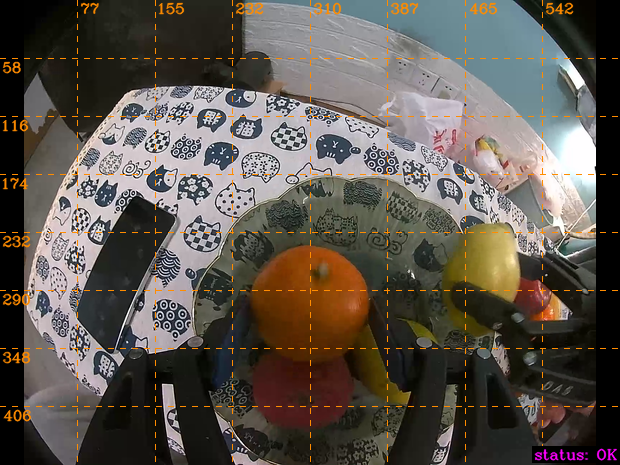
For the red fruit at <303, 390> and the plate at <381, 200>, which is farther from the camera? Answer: the plate
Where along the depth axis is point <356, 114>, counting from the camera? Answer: 0.727 meters
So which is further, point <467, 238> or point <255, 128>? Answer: point <255, 128>
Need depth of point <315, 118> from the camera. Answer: 0.226 meters
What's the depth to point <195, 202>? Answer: 0.203 meters
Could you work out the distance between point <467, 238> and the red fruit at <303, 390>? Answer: 0.140 meters
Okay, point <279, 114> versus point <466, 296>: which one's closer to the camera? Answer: point <466, 296>
